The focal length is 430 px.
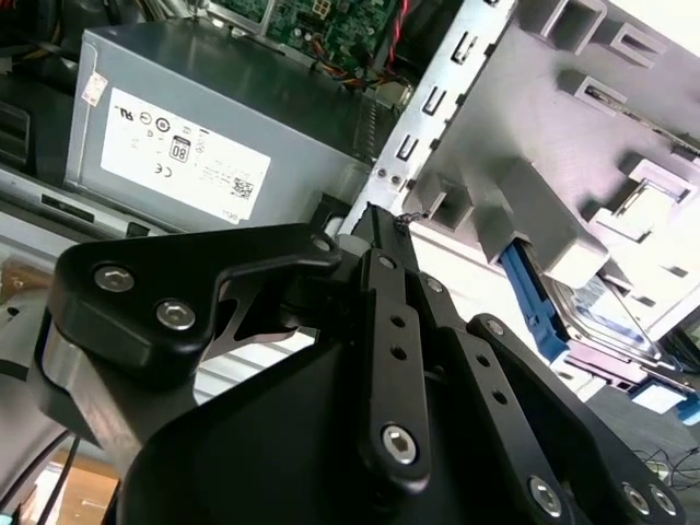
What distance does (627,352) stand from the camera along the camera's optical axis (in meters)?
0.27

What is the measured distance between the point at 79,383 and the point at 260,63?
23.9 cm

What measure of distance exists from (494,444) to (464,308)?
384 mm

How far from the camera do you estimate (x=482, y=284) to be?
426mm

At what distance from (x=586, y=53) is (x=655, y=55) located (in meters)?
0.04

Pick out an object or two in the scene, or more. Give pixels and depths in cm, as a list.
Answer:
- disk (607, 307): 31.6 cm
- fixture (613, 143): 33.9 cm
- power supply box (220, 98): 19.4 cm

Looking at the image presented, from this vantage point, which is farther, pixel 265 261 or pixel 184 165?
pixel 184 165

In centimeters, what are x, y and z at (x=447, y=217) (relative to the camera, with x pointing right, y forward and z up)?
(8.1, 35.3, 3.5)

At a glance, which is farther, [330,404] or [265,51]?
[265,51]

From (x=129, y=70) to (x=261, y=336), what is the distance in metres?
0.15

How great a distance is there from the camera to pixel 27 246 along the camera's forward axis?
43.5 centimetres

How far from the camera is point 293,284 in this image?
0.11 metres

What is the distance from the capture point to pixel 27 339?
0.40m

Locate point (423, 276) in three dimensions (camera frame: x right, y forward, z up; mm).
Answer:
(22, 129, -5)

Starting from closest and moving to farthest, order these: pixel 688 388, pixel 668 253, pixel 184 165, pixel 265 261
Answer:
pixel 265 261 < pixel 184 165 < pixel 688 388 < pixel 668 253

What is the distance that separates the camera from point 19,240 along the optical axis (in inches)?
16.99

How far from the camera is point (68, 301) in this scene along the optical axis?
0.07 meters

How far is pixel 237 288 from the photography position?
0.305ft
